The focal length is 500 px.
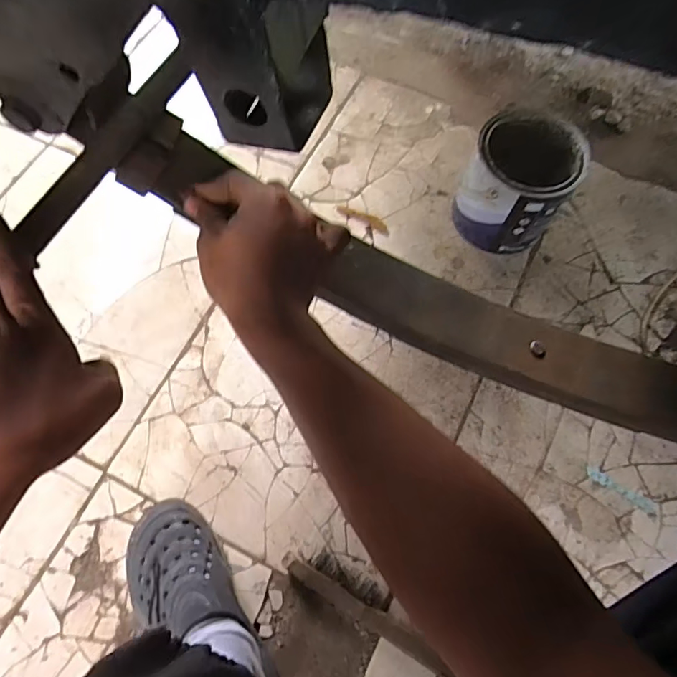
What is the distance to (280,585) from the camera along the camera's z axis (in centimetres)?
62.1

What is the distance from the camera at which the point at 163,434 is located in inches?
26.76

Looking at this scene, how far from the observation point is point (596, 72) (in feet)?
2.83

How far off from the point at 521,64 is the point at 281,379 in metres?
0.82

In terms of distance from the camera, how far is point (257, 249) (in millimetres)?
340

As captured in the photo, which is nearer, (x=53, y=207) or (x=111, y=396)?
(x=111, y=396)

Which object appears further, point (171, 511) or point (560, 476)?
point (560, 476)

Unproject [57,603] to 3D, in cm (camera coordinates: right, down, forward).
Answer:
(-34.0, 32.1, 60.2)

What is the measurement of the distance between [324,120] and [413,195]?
0.694 feet

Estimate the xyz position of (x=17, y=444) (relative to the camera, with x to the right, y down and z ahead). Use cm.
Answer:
(-16.7, 5.5, 25.8)

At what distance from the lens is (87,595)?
0.61 metres

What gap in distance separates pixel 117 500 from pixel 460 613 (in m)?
0.53

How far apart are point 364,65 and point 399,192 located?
259mm

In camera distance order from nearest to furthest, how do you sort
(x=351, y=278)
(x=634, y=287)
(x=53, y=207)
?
(x=53, y=207)
(x=351, y=278)
(x=634, y=287)

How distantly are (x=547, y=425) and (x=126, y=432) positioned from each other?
22.76 inches

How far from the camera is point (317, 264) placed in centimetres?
38.1

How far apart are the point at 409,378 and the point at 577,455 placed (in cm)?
25.0

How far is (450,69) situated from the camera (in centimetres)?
87.5

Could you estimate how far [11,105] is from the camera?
32.5 cm

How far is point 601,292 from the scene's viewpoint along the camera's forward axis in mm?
742

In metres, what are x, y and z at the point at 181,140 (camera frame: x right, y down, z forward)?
(-0.127, -0.159, 0.400)

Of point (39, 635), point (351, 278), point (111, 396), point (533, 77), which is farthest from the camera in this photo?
point (533, 77)

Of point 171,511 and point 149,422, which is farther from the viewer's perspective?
point 149,422
